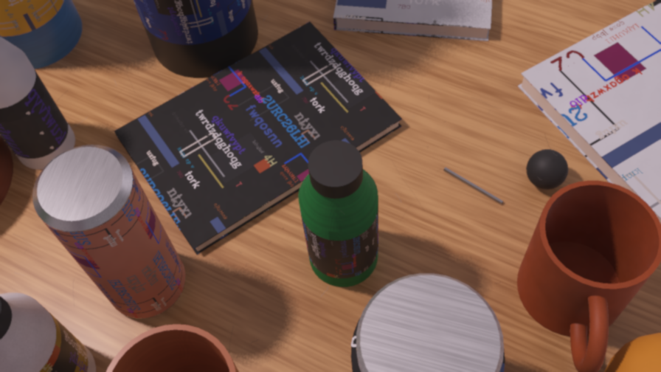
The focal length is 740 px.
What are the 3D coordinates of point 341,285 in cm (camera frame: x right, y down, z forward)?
(0.8, 6.6, 49.1)

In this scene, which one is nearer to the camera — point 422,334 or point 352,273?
point 422,334

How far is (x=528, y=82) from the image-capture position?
1.824 feet

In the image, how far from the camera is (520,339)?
18.47 inches

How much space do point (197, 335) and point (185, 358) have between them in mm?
48

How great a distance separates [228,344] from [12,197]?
0.20 meters

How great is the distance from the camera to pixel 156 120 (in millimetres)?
559

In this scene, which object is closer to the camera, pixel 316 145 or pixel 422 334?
pixel 422 334

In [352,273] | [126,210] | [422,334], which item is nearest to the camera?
[422,334]

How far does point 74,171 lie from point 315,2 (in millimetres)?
303

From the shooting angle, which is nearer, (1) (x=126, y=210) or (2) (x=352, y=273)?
(1) (x=126, y=210)

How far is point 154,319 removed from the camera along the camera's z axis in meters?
0.49

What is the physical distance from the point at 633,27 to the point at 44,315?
46.7 centimetres

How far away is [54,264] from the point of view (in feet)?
1.69

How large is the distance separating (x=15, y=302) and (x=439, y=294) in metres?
0.23

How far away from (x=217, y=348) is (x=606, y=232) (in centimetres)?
25.3

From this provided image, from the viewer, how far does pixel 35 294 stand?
1.651 feet

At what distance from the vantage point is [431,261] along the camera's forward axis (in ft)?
1.64

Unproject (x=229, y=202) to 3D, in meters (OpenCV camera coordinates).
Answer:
(-0.071, 0.012, 0.519)

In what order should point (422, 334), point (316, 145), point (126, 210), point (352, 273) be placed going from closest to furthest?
point (422, 334), point (126, 210), point (352, 273), point (316, 145)

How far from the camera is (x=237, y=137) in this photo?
54.7cm

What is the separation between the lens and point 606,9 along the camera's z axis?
23.79 inches

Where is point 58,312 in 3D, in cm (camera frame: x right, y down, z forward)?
(-18.2, 8.5, 49.5)
